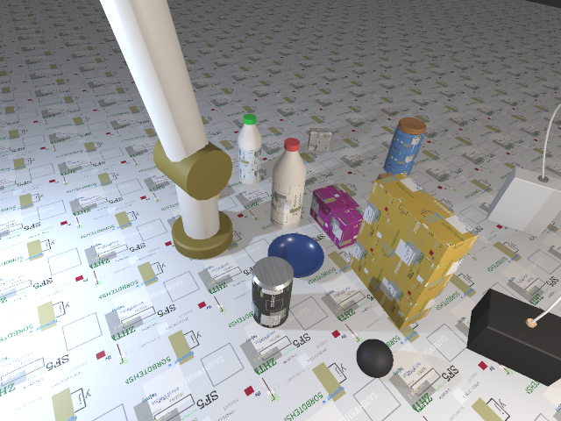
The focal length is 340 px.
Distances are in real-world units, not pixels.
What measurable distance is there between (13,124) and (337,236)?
104.4 cm

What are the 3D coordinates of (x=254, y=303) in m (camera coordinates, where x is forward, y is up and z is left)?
(0.560, -0.154, 0.043)

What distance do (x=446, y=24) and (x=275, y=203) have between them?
2.27 m

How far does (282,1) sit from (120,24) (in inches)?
99.50

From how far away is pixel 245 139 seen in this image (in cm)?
79.7

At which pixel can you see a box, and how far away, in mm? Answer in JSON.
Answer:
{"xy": [408, 248], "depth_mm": 524}

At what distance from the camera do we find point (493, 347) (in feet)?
1.80

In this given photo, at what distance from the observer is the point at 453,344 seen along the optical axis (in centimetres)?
58.7

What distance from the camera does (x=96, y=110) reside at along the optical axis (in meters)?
1.13

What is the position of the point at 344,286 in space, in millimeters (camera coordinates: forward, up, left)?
(664, -149, -125)

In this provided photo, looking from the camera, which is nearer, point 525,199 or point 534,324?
point 534,324

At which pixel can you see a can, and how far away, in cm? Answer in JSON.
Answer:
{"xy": [272, 291], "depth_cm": 51.1}

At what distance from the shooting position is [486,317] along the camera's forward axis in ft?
1.79

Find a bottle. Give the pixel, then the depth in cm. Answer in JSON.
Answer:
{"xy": [287, 187], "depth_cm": 68.6}

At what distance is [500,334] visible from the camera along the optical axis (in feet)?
1.73

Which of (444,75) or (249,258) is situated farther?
(444,75)

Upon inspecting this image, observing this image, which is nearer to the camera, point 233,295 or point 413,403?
point 413,403

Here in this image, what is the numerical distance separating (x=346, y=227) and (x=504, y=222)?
423 mm

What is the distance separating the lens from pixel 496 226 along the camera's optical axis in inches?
32.15

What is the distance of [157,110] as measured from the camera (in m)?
0.48
